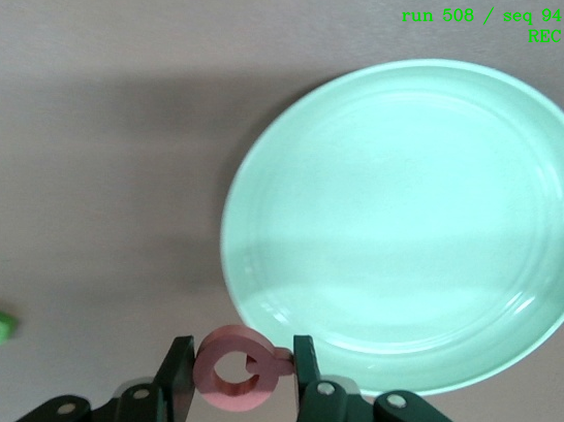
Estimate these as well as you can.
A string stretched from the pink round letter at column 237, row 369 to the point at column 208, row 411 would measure 4.8 centimeters.
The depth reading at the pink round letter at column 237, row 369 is 28.2 centimeters.
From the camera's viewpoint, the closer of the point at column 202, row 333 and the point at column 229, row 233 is the point at column 229, row 233.
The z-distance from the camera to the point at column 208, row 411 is 29.8 centimeters.
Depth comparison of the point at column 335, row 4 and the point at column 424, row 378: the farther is the point at column 424, row 378.
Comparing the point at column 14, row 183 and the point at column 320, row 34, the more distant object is the point at column 14, row 183.
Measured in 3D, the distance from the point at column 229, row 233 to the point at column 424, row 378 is 15.3 centimeters.
